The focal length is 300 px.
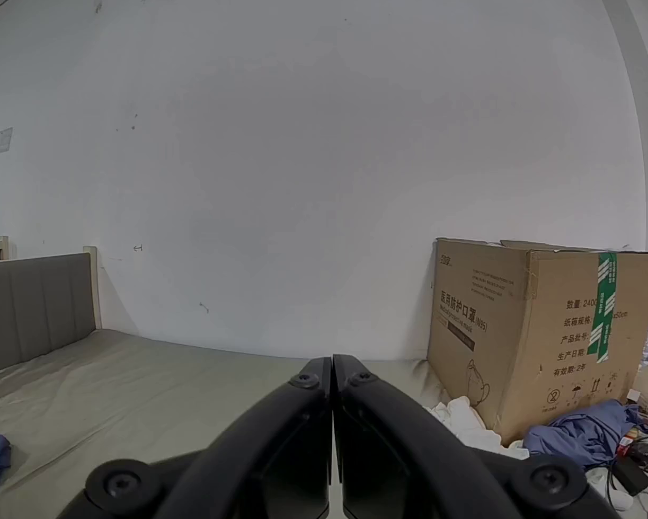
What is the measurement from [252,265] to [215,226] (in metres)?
0.217

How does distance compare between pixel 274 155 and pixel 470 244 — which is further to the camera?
pixel 274 155

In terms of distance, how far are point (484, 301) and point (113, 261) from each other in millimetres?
1478

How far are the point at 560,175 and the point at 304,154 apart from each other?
1.163m

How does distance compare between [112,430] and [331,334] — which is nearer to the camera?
[112,430]

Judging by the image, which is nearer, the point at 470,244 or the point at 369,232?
the point at 470,244

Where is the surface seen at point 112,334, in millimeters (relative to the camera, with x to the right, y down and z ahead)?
(-970, 365, 1149)

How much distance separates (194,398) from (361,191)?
3.010ft

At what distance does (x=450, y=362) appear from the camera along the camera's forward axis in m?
0.913

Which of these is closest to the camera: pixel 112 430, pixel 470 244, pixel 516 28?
pixel 112 430

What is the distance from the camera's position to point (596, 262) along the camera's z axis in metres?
0.509

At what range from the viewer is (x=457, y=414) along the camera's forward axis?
67.0 cm

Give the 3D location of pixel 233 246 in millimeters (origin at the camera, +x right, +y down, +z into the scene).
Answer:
(-359, -48, 1160)

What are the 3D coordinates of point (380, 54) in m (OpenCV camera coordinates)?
(0.233, -0.854, 1.049)

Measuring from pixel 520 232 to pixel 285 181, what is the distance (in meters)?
1.003

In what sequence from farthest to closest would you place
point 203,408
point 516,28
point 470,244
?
1. point 516,28
2. point 470,244
3. point 203,408

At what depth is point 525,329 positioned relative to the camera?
1.757 feet

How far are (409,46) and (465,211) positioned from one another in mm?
752

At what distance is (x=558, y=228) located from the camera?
108.9 centimetres

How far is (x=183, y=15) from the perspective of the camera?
3.446 ft

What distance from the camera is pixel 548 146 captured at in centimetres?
104.8

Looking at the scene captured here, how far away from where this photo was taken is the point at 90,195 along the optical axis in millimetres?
1160

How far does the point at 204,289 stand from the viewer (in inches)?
46.55
